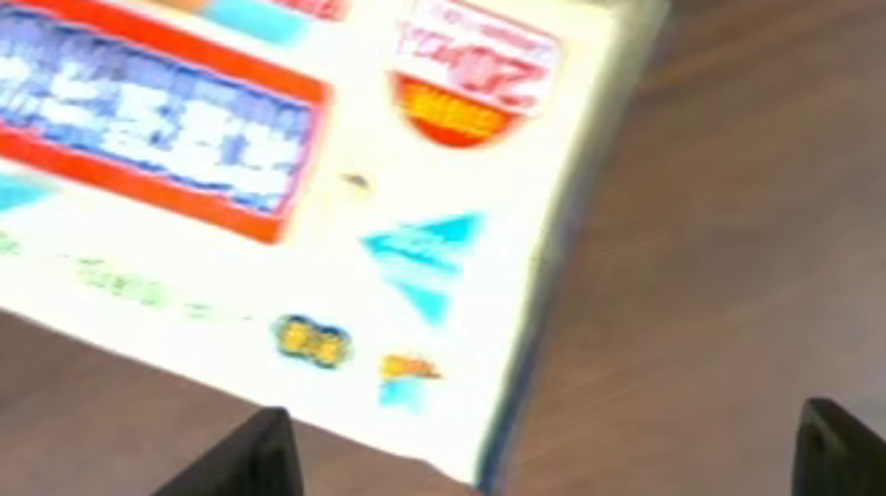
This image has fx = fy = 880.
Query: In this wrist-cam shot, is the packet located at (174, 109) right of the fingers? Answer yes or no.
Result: no
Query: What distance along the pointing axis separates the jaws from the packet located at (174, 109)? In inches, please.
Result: The packet located at (174, 109) is 4.6 in ahead.
